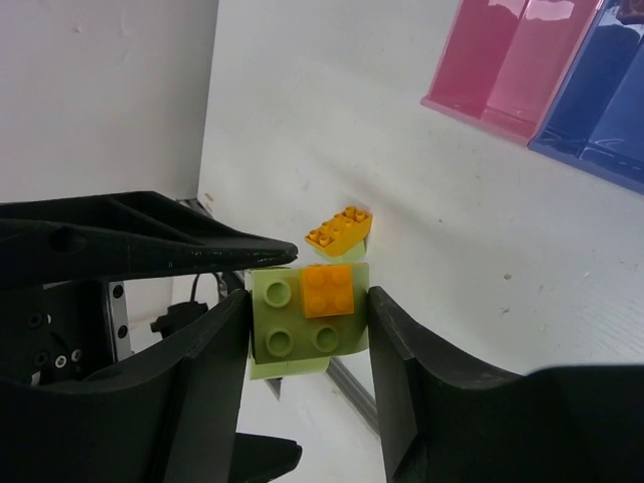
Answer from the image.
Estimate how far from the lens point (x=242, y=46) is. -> 0.532 metres
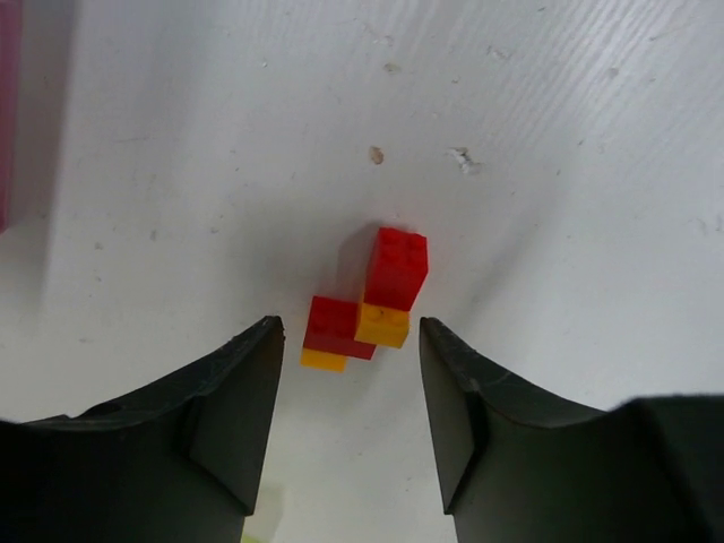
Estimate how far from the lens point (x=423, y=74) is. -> 0.122 metres
